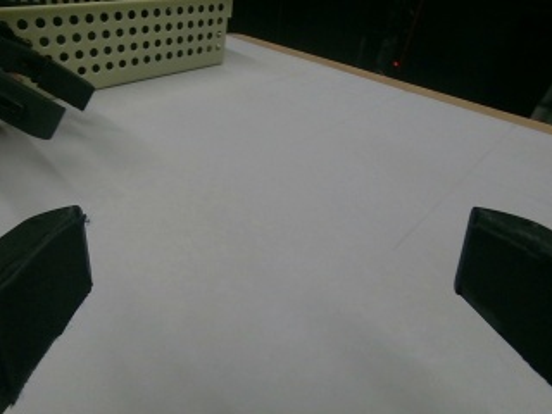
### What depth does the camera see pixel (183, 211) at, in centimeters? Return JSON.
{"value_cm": 23}

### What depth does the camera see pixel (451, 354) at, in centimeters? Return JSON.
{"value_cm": 17}

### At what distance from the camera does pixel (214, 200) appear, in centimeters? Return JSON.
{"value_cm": 24}

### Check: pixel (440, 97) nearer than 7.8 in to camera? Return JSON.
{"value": false}

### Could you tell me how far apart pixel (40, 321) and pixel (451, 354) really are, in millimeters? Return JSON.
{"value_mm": 166}

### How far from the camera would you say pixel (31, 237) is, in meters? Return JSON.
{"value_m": 0.07}

